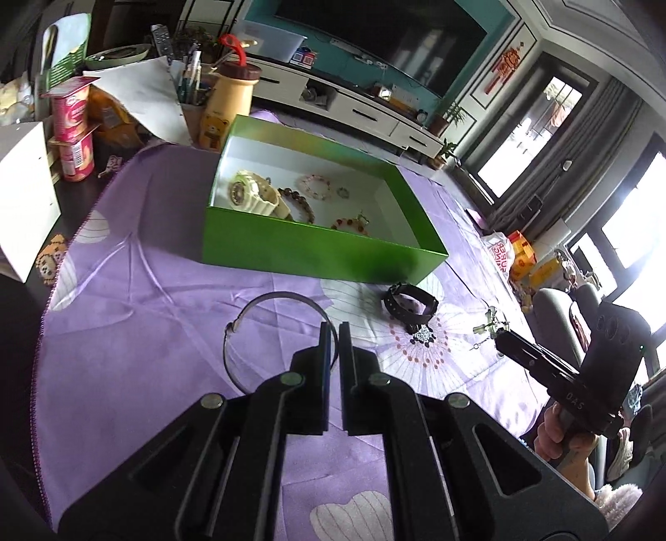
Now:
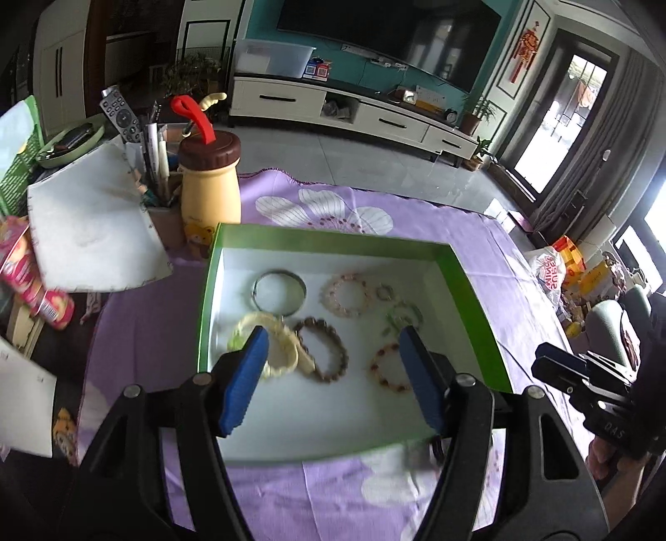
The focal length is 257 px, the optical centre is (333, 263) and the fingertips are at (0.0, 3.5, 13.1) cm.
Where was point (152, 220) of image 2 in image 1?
[183, 111]
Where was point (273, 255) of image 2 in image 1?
[266, 149]
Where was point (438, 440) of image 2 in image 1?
[390, 296]
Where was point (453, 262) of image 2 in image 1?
[398, 178]
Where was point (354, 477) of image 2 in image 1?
[316, 303]
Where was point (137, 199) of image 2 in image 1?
[174, 97]
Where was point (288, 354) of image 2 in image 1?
[271, 199]
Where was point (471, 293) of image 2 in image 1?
[412, 196]
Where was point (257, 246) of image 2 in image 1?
[257, 138]
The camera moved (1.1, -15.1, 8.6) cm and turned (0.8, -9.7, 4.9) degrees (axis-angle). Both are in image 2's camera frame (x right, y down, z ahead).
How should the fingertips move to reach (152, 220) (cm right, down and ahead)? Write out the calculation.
Same point in image 1: (183, 111)
Lens distortion: too large to triangulate
Depth by eye ≈ 22.7 cm
Right of the camera ≈ -19.8 cm
Down from the camera ≈ -4.7 cm
Offset = (right, down, depth) − fingertips = (-19.8, -4.7, 22.7) − (0.0, 3.5, 13.1) = (-19.8, -8.2, 9.6) cm
If I closed now, would that point be between the fingertips? no
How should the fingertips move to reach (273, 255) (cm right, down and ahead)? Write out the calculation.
Same point in image 1: (266, 149)
Lens distortion: too large to triangulate
Depth by eye ≈ 27.0 cm
Right of the camera = (x − centre x) × depth ÷ focal length = (273 − 333) × 27.0 ÷ 257 = -6.3 cm
Down from the camera = (y − centre y) × depth ÷ focal length = (255 − 263) × 27.0 ÷ 257 = -0.8 cm
Offset = (right, down, depth) − fingertips = (-6.3, -0.8, 27.0) − (0.0, 3.5, 13.1) = (-6.3, -4.3, 13.9) cm
If I closed now, would that point be between the fingertips? no
